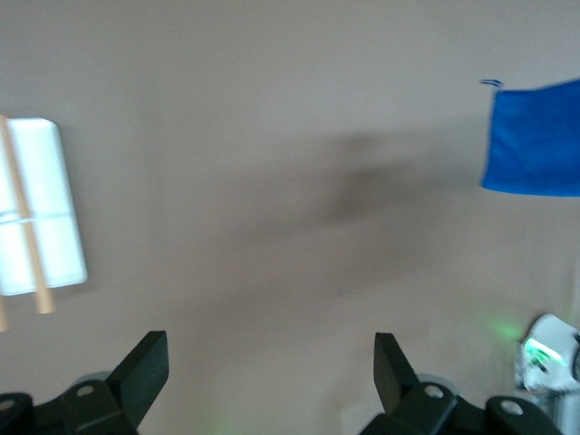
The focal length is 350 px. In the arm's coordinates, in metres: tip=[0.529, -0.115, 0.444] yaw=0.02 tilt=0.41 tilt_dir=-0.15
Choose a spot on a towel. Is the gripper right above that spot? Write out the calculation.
Towel: pixel (535, 126)
Where the gripper would land: (178, 221)
Error right in the image ≈ 0.403 m
Error up in the image ≈ 0.131 m
Image right, in the arm's axes = (cos(yaw), sin(yaw)) = (cos(0.02), sin(0.02)) = (1.000, 0.020)
Image up, in the arm's axes = (-sin(yaw), cos(yaw)) = (-0.020, 1.000)
Move = error right × image right + error up × image up = 0.403 × (1.000, 0.020) + 0.131 × (-0.020, 1.000) = (0.400, 0.139) m
New position = tip + move = (0.529, -0.115) + (0.400, 0.139) = (0.929, 0.024) m
Distance to move = √(0.400² + 0.139²) = 0.423 m
Lined up (within 0.02 m)? 0.423 ≥ 0.02, so no
